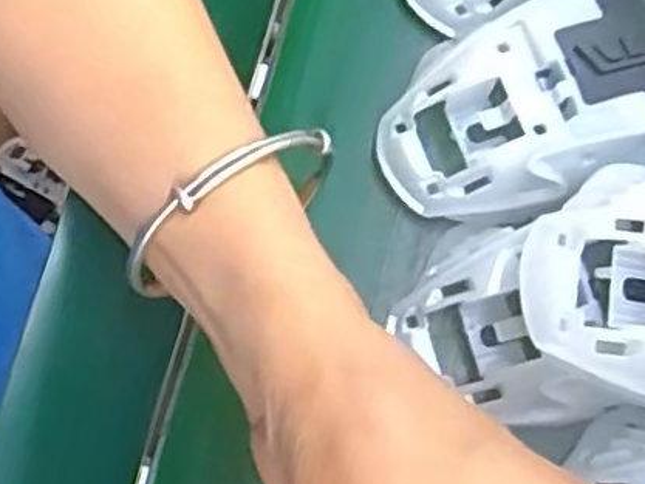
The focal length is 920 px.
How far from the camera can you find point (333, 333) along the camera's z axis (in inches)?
8.38

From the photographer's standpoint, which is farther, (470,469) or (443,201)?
(443,201)

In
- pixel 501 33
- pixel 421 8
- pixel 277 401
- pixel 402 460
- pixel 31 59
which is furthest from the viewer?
pixel 421 8

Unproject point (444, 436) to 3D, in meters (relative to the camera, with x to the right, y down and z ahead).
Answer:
(0.026, 0.042, 0.200)

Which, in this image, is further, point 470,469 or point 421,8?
point 421,8

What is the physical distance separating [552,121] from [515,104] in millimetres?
12

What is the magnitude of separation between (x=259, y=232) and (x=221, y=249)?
10 millimetres

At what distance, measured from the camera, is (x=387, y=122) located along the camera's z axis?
305 millimetres

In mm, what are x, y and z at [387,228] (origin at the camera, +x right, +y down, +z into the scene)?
(22, -5, 315)

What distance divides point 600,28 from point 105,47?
0.150 meters

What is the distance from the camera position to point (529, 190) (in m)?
0.289

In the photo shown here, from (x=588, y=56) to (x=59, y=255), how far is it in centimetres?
17.8

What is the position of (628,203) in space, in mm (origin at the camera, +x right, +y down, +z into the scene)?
(83, -11, 254)

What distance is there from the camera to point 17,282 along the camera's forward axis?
1.470 feet

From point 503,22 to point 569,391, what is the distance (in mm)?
115

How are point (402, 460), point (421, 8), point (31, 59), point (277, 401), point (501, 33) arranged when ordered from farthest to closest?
1. point (421, 8)
2. point (501, 33)
3. point (31, 59)
4. point (277, 401)
5. point (402, 460)

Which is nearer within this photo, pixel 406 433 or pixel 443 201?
pixel 406 433

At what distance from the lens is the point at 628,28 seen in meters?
0.288

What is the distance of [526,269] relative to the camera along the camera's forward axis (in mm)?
262

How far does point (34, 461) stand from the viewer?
0.969 ft

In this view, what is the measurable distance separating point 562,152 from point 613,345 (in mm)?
62

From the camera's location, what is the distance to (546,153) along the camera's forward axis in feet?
0.927

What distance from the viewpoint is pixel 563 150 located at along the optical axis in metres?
0.281
